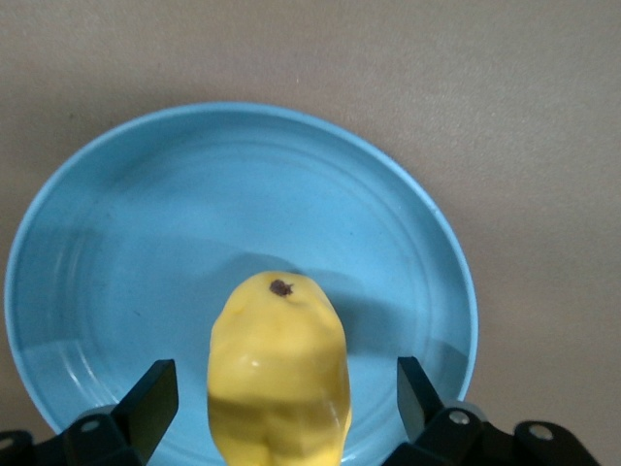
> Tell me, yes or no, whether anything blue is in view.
Yes, there is.
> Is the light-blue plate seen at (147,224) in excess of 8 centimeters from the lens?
Yes.
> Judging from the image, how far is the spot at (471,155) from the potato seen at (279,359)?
Close to 10.9 centimeters.
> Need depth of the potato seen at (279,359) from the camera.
Depth: 11.6 centimeters.
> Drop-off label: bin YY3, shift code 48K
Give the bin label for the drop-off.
The drop-off bin label is YY3.
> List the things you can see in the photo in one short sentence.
There is a round plate, a yellow fruit-like object with a dark tip, two black gripper fingers and a plain brownish surface.
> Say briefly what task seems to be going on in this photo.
Picking up or placing a yellow object
